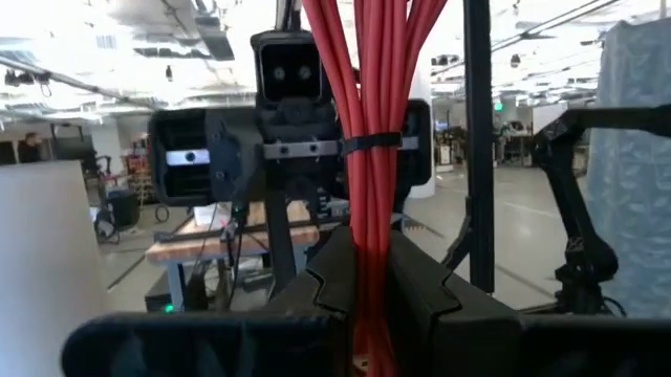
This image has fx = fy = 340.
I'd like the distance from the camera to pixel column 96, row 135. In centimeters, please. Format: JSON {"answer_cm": 505.6}
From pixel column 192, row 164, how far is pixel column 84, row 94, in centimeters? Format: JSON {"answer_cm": 603.7}
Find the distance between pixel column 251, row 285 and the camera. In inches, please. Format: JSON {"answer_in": 102.1}
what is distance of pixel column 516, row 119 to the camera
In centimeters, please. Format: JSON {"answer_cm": 545.0}
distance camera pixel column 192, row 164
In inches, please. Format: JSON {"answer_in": 8.5}
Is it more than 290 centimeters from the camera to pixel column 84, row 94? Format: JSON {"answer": true}
